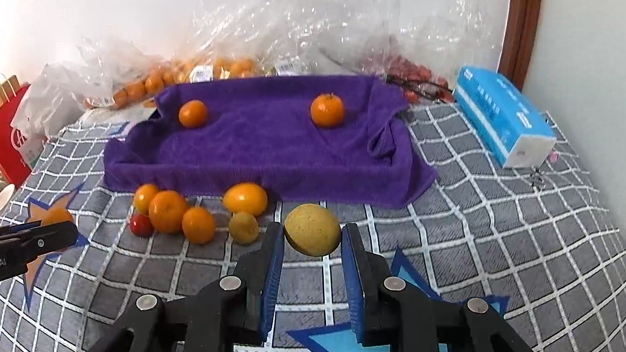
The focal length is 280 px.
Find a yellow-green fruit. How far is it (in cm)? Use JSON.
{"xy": [312, 230], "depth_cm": 11.5}
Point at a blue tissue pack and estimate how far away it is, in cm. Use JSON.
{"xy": [505, 117], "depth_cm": 26.7}
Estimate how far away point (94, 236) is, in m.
0.223
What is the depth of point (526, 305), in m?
0.154
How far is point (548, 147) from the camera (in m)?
0.258
